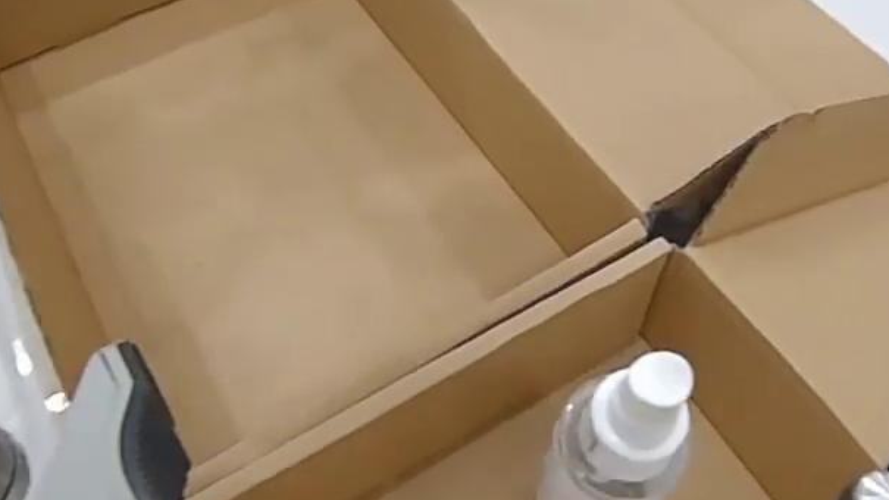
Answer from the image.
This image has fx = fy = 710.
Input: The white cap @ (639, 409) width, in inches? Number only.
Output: 1
